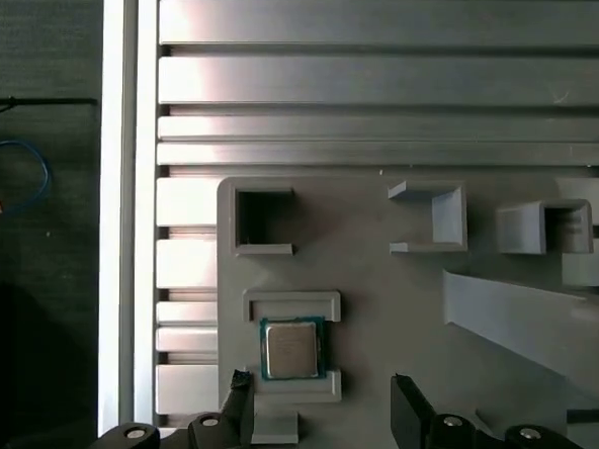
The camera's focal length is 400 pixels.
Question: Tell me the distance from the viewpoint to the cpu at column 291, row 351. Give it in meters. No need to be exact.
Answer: It's roughly 0.23m from the lens.

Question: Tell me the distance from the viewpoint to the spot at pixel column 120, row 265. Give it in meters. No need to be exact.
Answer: It's roughly 0.26m from the lens.

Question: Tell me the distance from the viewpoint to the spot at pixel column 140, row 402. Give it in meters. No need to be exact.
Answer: It's roughly 0.25m from the lens.

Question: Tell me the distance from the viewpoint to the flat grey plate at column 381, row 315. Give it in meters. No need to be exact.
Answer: It's roughly 0.25m from the lens.

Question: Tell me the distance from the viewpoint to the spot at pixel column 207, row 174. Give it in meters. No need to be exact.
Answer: It's roughly 0.26m from the lens.

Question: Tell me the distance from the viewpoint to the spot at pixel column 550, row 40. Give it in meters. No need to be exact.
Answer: It's roughly 0.26m from the lens.

